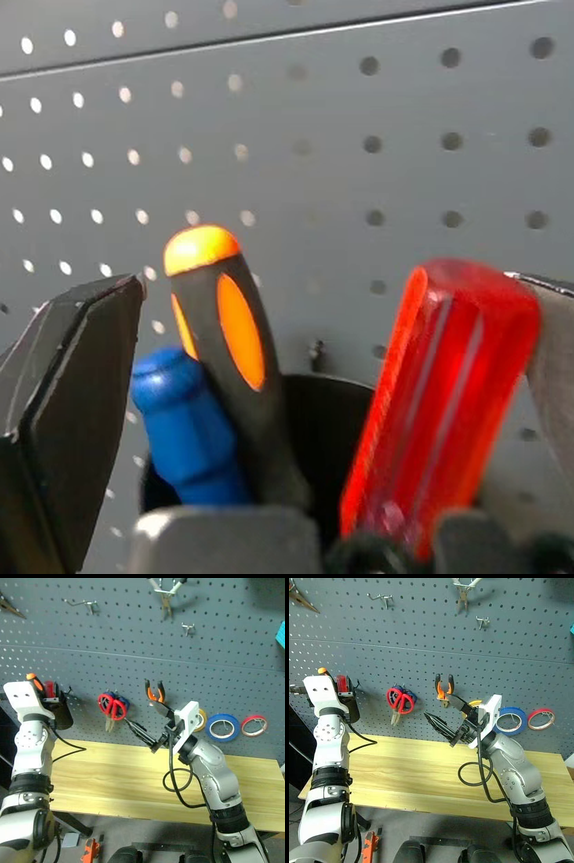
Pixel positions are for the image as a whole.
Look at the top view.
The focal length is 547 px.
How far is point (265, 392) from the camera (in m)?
0.152
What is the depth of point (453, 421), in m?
0.095
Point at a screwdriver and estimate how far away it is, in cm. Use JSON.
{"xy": [436, 386], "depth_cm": 9.4}
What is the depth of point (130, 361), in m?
0.093
